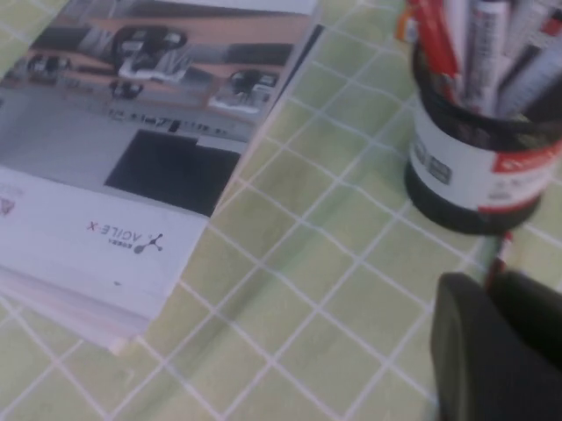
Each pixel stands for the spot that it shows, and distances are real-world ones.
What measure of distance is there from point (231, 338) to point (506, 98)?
8.03 inches

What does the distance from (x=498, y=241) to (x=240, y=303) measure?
160 mm

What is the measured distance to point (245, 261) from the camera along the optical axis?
331 millimetres

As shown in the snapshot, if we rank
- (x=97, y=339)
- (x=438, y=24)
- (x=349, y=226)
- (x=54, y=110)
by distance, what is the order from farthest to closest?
(x=54, y=110) → (x=349, y=226) → (x=97, y=339) → (x=438, y=24)

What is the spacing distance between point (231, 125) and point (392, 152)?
11.2 cm

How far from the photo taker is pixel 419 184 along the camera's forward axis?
0.328m

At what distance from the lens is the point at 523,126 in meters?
0.252

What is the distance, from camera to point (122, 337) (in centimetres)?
30.9

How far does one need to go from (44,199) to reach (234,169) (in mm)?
129

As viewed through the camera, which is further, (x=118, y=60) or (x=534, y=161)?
(x=118, y=60)

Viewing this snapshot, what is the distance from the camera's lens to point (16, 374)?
0.308 meters

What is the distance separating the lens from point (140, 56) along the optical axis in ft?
1.333

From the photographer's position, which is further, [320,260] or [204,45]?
[204,45]

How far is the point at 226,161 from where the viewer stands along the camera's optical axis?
34.4 centimetres

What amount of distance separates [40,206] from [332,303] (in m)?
0.201

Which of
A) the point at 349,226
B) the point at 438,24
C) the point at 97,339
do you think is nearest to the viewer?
the point at 438,24

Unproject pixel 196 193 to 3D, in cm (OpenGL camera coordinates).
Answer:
(-4.9, 1.5, -33.6)

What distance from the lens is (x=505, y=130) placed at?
25.5cm

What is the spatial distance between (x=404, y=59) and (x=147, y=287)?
0.257 meters

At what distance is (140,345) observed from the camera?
30.9cm

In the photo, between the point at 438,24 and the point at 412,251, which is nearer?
the point at 438,24

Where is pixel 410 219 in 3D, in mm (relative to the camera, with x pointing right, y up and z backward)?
(87, -2, -337)

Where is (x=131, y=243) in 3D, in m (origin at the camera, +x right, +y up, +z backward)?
(-0.088, -0.017, -0.328)
